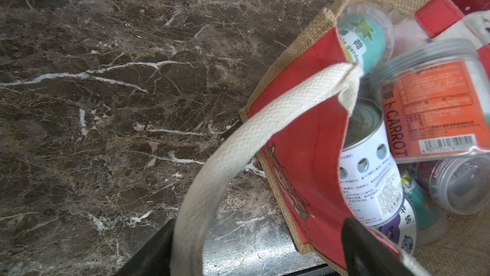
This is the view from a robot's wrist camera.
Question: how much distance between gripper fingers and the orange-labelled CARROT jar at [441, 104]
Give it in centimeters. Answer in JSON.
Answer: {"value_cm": 16.1}

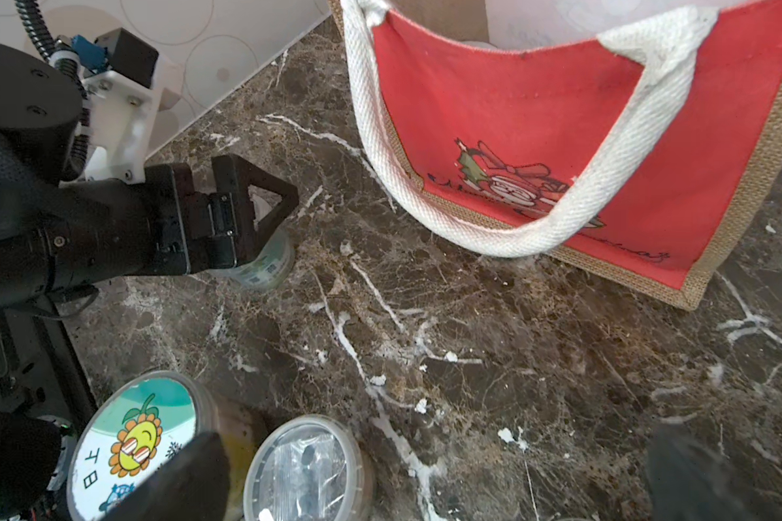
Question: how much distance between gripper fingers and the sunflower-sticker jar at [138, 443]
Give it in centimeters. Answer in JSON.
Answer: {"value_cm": 25.6}

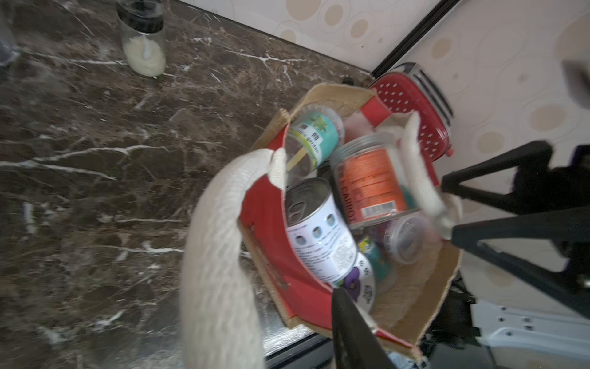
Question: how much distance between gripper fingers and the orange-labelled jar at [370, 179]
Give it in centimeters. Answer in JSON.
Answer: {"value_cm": 15.9}

